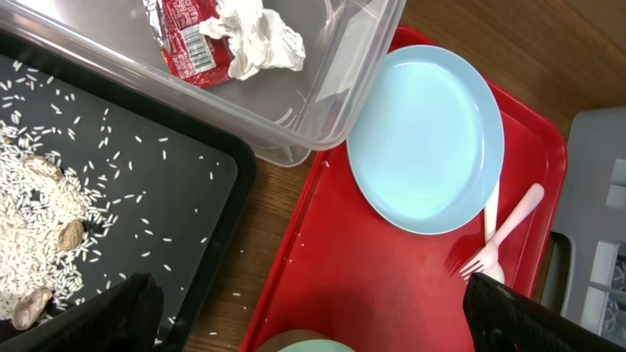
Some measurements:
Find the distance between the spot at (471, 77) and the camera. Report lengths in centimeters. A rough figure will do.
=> 33 centimeters
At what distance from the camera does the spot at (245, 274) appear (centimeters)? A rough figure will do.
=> 27 centimeters
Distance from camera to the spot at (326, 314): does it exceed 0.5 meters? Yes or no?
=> no
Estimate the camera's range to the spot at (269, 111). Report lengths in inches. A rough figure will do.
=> 11 inches
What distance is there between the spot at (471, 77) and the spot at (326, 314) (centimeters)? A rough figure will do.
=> 28 centimeters
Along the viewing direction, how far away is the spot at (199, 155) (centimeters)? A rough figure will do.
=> 26 centimeters
